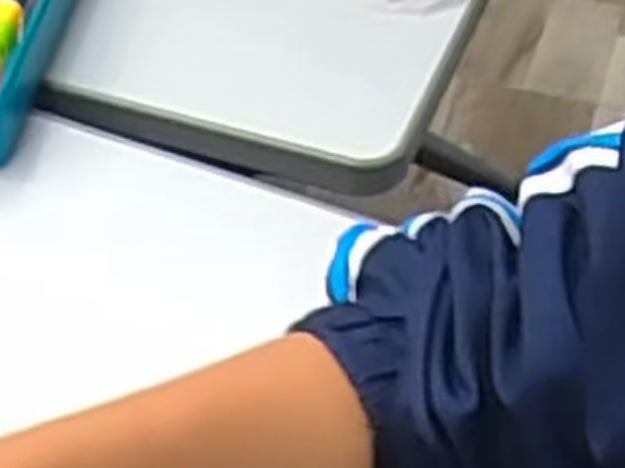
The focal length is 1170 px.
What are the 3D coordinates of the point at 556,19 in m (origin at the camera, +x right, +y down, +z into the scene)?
(0.360, -0.322, 1.783)

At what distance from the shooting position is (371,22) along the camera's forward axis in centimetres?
66.2

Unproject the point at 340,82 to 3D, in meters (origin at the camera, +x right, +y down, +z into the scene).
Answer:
(0.015, -0.088, 0.675)

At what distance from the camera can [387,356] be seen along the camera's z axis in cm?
40.5

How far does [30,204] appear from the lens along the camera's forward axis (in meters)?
0.56

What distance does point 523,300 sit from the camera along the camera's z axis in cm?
39.6

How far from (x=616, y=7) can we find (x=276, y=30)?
47.25 inches

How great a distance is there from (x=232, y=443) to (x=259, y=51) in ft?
1.13

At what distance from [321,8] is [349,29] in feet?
0.07

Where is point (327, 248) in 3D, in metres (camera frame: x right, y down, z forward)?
(0.006, 0.006, 0.555)

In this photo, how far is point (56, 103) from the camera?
592 mm

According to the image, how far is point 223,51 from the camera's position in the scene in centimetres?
67.8

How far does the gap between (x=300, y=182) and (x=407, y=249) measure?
16.3 centimetres

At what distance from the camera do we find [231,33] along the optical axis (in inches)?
26.92

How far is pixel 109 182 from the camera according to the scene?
1.836 feet

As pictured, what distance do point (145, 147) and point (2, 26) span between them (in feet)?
0.31

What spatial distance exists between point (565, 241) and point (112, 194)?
236 mm

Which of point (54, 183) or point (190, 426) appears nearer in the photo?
point (190, 426)

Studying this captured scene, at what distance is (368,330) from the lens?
1.346 feet
